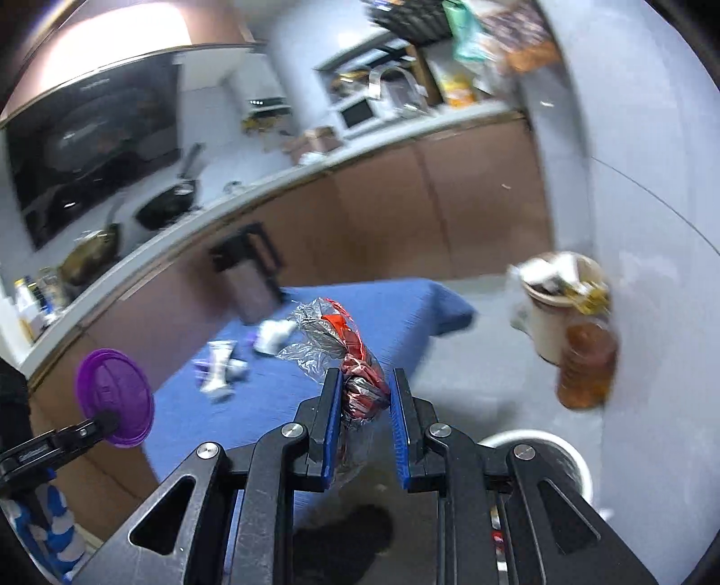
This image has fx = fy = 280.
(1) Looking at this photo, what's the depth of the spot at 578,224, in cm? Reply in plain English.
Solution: The camera is 66.0 cm from the spot at 578,224.
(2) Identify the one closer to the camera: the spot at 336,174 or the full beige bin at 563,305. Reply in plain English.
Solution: Pretty sure it's the full beige bin at 563,305.
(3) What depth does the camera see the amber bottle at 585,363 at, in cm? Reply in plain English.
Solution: The depth is 48.5 cm.
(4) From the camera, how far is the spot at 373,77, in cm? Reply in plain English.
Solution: Its depth is about 101.7 cm.
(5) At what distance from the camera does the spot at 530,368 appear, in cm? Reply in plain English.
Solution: Estimated at 76.7 cm.
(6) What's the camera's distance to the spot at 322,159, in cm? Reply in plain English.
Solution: 113.5 cm from the camera.
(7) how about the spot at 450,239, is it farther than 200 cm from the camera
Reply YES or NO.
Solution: NO
